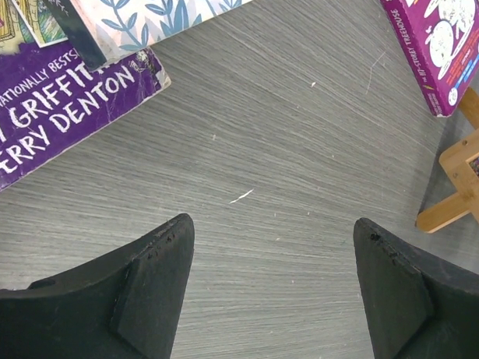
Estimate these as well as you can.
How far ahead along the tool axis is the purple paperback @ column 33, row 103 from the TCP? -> 5.2 centimetres
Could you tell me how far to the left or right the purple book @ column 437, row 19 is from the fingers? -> right by 18.3 centimetres
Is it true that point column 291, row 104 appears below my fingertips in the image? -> no
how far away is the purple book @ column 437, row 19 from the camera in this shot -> 37.8 centimetres
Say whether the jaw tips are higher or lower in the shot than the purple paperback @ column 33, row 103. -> lower
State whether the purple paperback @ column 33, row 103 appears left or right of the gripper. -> left
